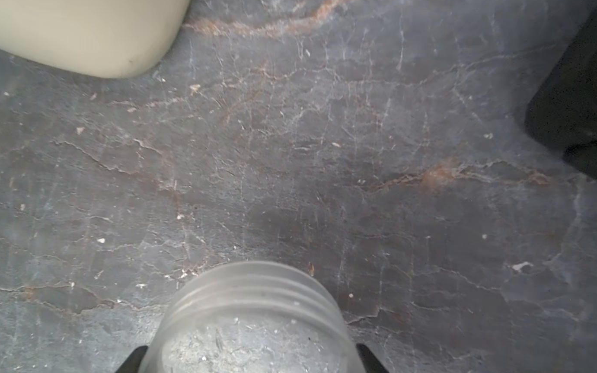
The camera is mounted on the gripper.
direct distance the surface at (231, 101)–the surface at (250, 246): 8.5 cm
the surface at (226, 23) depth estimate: 18.9 cm
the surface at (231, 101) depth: 18.1 cm
